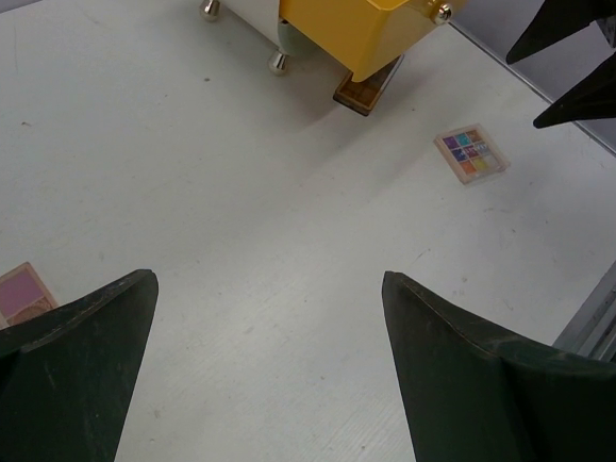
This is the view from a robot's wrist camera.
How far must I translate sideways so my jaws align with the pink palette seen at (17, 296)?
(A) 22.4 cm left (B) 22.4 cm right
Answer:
A
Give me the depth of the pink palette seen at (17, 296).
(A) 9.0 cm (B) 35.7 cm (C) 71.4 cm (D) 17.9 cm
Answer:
B
